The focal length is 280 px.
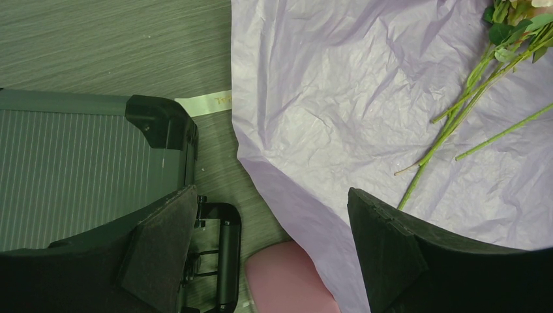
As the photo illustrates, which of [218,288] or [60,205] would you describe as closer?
[60,205]

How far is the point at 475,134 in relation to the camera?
400 millimetres

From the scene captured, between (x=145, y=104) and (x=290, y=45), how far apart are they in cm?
16.3

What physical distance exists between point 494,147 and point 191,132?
1.366ft

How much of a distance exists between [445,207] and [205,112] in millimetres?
349

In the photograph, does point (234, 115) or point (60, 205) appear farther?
point (234, 115)

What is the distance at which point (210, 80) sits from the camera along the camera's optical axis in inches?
14.37

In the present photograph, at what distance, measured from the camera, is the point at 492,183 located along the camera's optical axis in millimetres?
395

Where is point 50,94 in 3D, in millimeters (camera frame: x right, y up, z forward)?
(-202, 56, 249)

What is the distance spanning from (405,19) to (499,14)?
174mm

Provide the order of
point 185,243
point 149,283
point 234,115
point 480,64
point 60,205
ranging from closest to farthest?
point 149,283
point 185,243
point 60,205
point 234,115
point 480,64

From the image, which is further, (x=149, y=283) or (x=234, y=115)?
(x=234, y=115)

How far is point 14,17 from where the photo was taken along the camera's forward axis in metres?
0.345

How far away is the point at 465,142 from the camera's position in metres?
0.397

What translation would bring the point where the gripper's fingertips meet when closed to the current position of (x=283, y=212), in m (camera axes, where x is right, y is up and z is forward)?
(0.011, -0.038, 0.138)

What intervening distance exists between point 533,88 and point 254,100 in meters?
0.429

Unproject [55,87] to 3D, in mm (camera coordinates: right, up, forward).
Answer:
(-271, 86, 341)

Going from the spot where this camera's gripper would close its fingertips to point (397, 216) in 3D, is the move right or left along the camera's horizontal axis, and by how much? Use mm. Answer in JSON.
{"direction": "right", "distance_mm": 46}

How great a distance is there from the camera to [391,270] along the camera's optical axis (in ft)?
0.306

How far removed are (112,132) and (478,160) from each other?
45.7 centimetres

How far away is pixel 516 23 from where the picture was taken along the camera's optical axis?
39.7 cm

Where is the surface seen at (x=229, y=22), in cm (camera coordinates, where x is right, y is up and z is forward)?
(-6.3, 18.1, 37.7)

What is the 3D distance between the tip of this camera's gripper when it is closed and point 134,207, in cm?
15.4

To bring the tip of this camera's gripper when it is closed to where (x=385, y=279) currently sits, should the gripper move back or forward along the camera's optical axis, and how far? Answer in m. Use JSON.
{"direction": "back", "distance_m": 0.050}

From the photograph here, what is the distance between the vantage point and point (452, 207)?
1.268 feet

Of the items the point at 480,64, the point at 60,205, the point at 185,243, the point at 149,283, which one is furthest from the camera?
the point at 480,64

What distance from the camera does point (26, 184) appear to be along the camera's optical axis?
0.772ft
